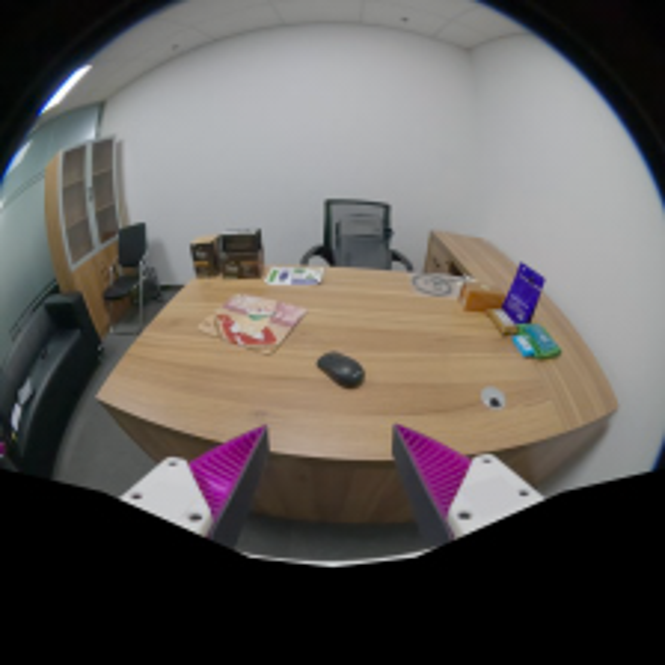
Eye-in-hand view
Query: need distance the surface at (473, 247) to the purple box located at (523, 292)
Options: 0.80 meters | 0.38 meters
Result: 0.80 meters
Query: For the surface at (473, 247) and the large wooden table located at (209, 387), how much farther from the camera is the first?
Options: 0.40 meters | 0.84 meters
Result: 0.84 meters
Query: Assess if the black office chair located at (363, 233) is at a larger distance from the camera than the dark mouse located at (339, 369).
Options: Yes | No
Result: Yes
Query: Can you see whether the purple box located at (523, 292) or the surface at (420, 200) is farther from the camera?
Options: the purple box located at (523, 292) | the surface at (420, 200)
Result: the surface at (420, 200)
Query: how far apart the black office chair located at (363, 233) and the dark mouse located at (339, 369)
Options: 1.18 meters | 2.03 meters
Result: 1.18 meters
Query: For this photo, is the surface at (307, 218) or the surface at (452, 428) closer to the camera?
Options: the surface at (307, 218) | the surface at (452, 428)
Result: the surface at (452, 428)
